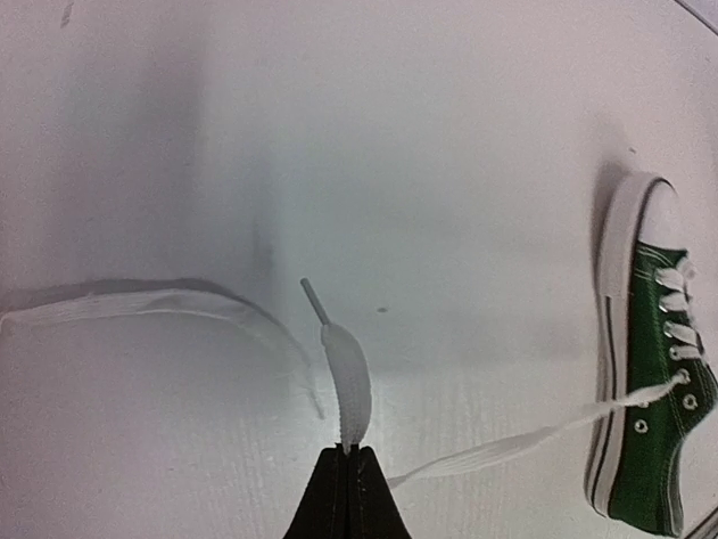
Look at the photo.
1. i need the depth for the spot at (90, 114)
approximately 15.8 cm
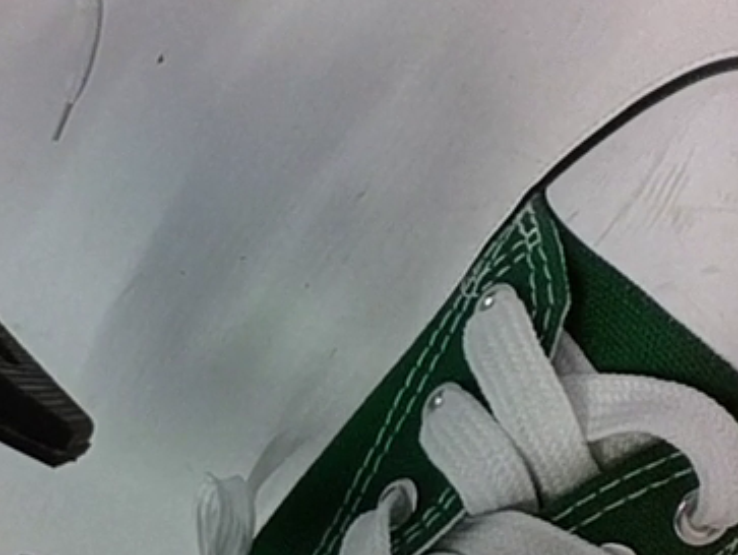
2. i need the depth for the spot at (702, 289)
approximately 9.8 cm
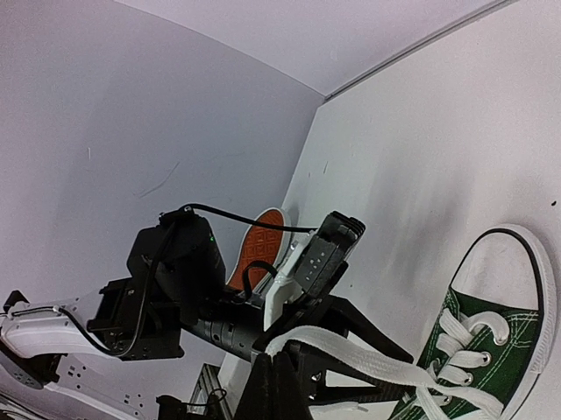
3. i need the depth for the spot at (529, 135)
approximately 19.2 cm
